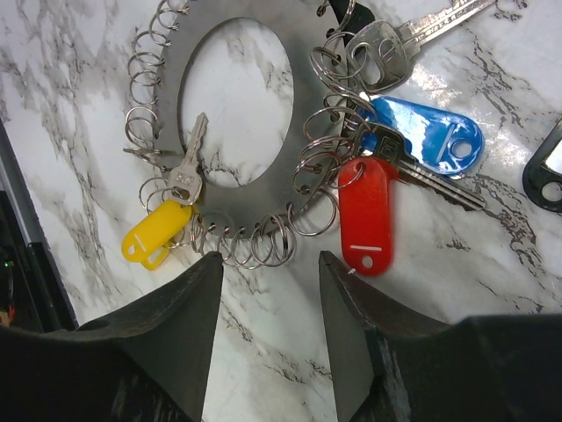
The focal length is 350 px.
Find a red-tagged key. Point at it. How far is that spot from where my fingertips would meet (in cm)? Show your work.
Where the fingertips would meet: pixel (269, 258), depth ≈ 14.9 cm
Red-tagged key: pixel (365, 207), depth ≈ 14.0 cm
Ahead = object depth - fingertip depth = 14.0 - 14.9 = -0.9 cm
Right of the fingertips ≈ 3.9 cm
Down from the fingertips ≈ -2.2 cm
Total distance = √(ahead² + right² + down²) = √((-0.9)² + 3.9² + (-2.2)²) = 4.6 cm
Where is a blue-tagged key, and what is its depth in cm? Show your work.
Location: (445, 141)
Opposite edges: (416, 158), (430, 107)
Span in the image = √((430 - 416)² + (158 - 107)²) = 53 px
True span ≈ 1.9 cm
Distance from the camera = focal length · true span / span in the image = 350 · 1.9 / 53 = 12.5 cm
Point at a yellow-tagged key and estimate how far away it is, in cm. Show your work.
Location: (143, 245)
Opposite edges: (135, 261), (174, 201)
Span in the image = √((174 - 135)² + (261 - 201)²) = 72 px
True span ≈ 4.2 cm
Distance from the camera = focal length · true span / span in the image = 350 · 4.2 / 72 = 20.4 cm
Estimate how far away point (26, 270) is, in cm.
35.2
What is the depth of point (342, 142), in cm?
14.3
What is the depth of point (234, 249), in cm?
18.9
